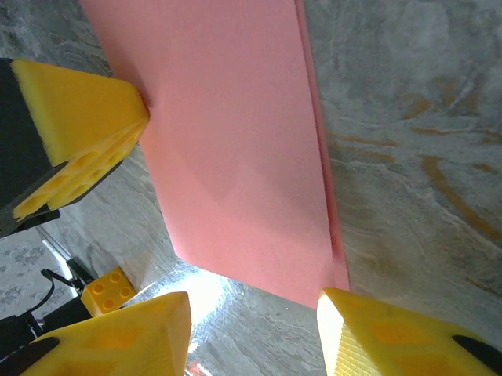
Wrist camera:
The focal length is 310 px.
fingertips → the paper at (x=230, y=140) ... 5.3 cm
